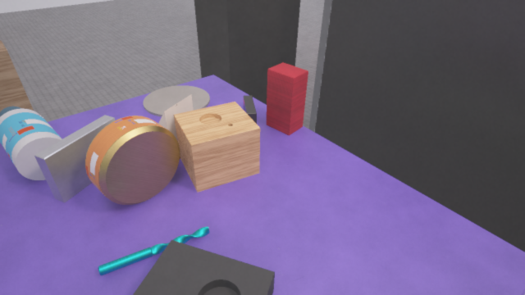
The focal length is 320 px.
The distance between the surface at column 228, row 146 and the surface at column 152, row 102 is 228 mm.
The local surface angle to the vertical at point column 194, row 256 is 90°.
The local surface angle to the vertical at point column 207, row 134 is 90°.
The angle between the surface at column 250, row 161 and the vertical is 0°.
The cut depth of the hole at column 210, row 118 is 5 mm.
